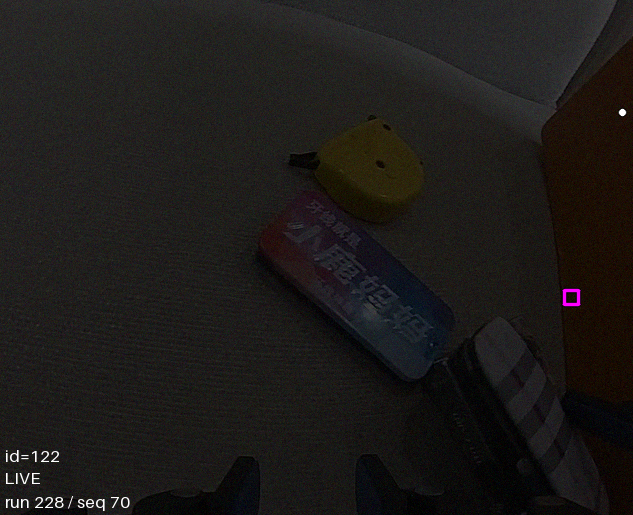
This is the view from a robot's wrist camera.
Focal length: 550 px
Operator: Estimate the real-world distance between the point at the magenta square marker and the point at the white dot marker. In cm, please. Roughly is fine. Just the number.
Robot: 12
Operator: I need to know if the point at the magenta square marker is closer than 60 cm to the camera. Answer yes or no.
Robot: yes
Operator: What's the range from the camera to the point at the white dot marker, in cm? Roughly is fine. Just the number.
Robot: 29
